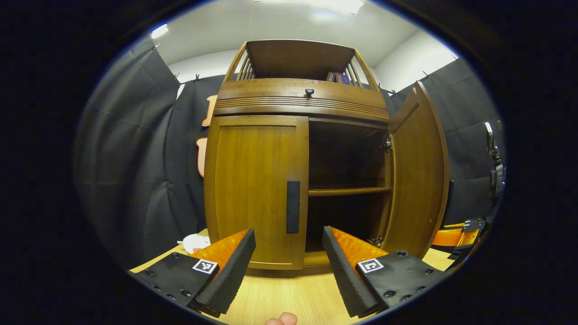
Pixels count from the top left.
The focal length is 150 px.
**Question:** Judging from the image, how far is the surface at [377, 85] from the wooden shoe cabinet at [298, 104], in centimeters? Leave out the unit.
**Answer:** 34.2

**Question:** Give the 3D distance separating the surface at [196, 260] and the black vertical handle at [293, 207]. Measure in centimeters. Leave out the unit.
**Answer:** 26.2

**Question:** Is the distance from the camera to the black vertical handle at [293, 207] smaller than the distance from the camera to the wooden shoe cabinet at [298, 104]?
**Answer:** yes

